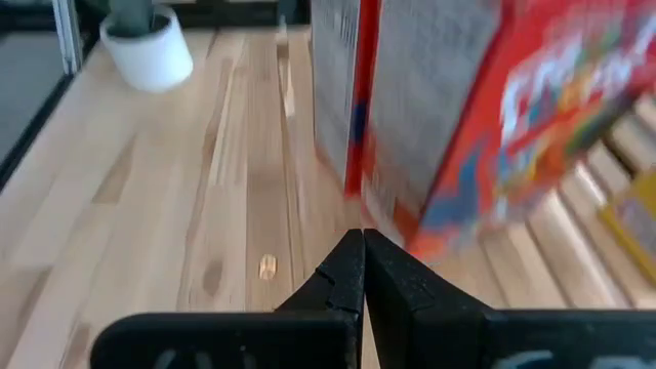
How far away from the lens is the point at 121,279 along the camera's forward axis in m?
0.313

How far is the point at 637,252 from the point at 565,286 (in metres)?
0.037

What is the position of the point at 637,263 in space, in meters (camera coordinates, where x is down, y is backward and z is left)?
(0.036, -0.149, -0.137)

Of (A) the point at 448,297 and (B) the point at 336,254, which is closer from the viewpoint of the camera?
(A) the point at 448,297

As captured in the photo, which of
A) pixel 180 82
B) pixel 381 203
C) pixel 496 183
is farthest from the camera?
pixel 180 82

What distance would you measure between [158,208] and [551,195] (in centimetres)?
36.0

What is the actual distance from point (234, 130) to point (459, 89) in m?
0.400

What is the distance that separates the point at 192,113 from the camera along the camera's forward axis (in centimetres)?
45.0

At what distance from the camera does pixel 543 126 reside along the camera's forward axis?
87mm

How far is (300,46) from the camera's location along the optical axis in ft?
0.823

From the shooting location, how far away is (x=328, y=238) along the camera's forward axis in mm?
157

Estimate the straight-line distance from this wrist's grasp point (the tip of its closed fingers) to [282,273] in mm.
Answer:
54

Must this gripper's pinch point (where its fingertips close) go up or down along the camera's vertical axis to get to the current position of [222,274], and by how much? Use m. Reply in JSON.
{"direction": "down", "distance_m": 0.066}

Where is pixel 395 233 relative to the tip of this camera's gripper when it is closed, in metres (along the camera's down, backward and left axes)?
(-0.001, -0.015, -0.012)

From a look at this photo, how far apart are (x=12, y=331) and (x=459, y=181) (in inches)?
15.19

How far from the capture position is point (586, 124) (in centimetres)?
9.6

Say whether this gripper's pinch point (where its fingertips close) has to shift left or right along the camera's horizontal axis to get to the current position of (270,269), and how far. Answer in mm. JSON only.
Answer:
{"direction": "left", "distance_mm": 39}

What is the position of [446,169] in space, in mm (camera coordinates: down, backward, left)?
(-4, -84, -28)

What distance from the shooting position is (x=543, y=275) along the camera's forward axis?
14.8 cm

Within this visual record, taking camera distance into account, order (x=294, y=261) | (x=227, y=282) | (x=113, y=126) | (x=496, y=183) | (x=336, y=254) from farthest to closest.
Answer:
(x=113, y=126)
(x=227, y=282)
(x=294, y=261)
(x=496, y=183)
(x=336, y=254)

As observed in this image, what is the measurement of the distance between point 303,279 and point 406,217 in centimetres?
5.8

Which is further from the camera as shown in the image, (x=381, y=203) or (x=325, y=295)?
(x=381, y=203)

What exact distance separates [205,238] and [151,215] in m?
0.069

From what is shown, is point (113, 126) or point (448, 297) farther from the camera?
point (113, 126)

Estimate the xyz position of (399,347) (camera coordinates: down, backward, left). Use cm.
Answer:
(3.3, -6.7, -1.3)

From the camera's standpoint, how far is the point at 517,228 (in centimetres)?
16.1

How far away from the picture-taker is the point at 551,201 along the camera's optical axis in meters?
0.171
